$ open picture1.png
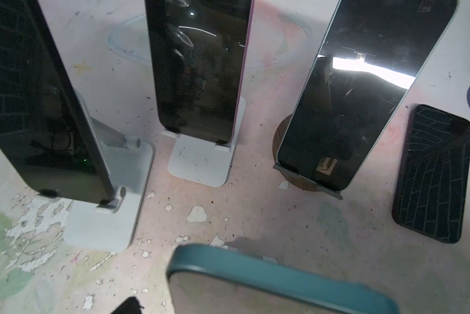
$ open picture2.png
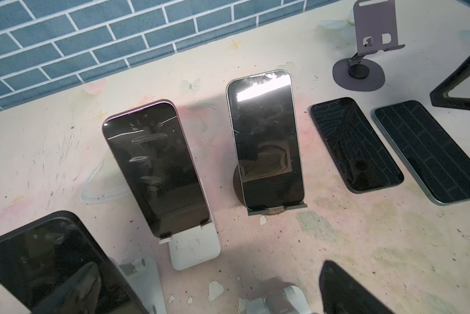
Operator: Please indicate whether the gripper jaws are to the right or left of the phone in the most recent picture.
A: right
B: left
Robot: A
